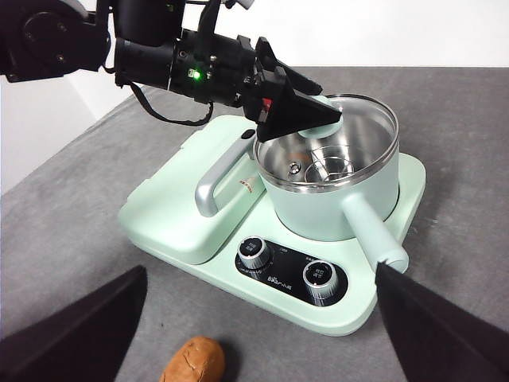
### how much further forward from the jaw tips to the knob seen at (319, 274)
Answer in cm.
It's 19.9 centimeters.

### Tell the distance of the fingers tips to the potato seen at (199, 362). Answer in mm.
279 millimeters away.

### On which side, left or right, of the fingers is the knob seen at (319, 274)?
The knob seen at (319, 274)? right.

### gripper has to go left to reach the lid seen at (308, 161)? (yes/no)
no

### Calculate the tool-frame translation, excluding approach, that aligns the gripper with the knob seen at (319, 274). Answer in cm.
You'd move 5.8 centimeters right and 13.6 centimeters down.

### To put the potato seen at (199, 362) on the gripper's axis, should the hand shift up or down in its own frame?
You'd move down.

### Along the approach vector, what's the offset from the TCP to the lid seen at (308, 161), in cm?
Roughly 28.9 centimeters ahead of the tips.

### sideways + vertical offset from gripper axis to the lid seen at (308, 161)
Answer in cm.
It's 5.4 centimeters right and 4.5 centimeters down.

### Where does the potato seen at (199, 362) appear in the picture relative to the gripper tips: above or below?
The potato seen at (199, 362) appears below the gripper tips in the picture.

